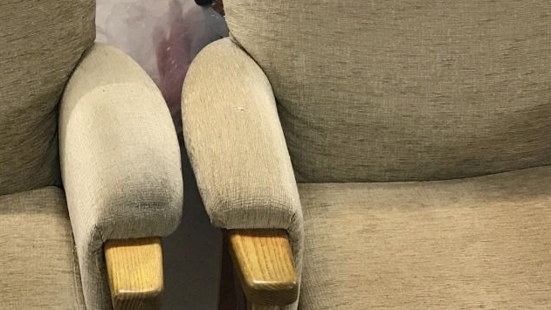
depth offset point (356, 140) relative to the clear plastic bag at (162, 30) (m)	-0.60
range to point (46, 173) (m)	1.89
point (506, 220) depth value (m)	1.80
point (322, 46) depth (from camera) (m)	1.86
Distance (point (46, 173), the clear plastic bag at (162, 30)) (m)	0.65
